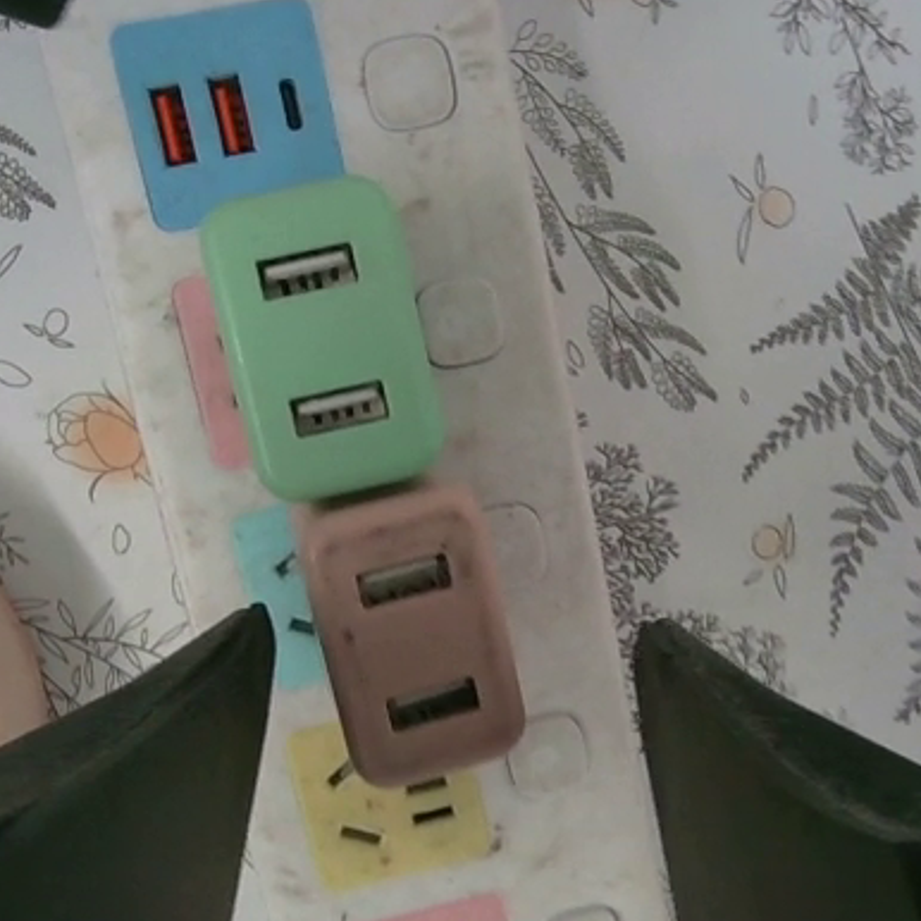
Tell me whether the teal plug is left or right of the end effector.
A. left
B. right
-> A. left
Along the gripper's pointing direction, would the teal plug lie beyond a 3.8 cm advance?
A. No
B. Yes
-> A. No
